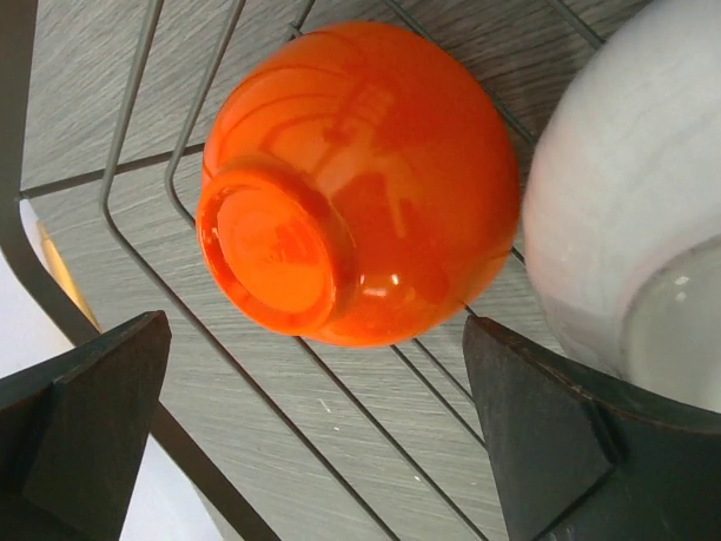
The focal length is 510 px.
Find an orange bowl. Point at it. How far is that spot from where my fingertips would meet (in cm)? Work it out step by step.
Where the fingertips would meet: pixel (313, 322), depth ≈ 14.9 cm
Orange bowl: pixel (356, 213), depth ≈ 12.5 cm
Ahead = object depth - fingertip depth = 12.5 - 14.9 = -2.4 cm
Right of the fingertips ≈ 1.1 cm
Down from the fingertips ≈ -3.0 cm
Straight-line distance = √(ahead² + right² + down²) = √((-2.4)² + 1.1² + (-3.0)²) = 4.0 cm
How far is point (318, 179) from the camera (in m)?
0.126
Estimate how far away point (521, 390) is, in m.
0.107
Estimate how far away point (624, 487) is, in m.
0.071
